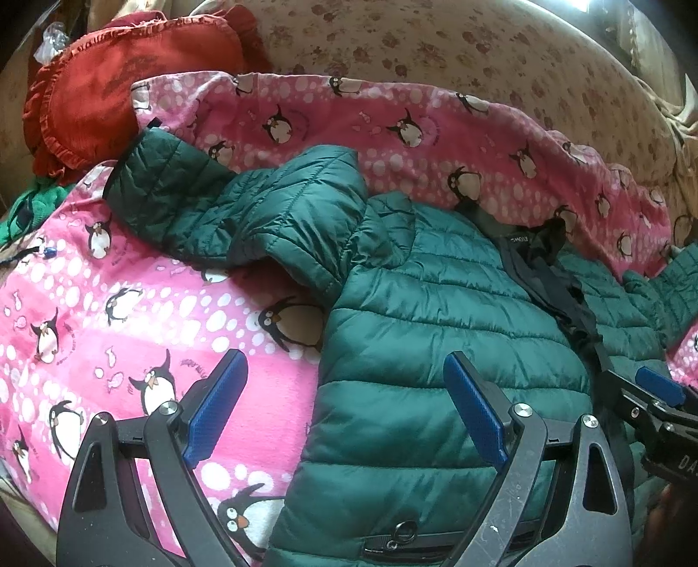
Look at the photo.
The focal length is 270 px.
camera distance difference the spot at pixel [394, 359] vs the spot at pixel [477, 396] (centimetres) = 6.6
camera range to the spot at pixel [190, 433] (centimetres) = 6.0
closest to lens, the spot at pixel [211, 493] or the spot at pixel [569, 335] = spot at pixel [211, 493]
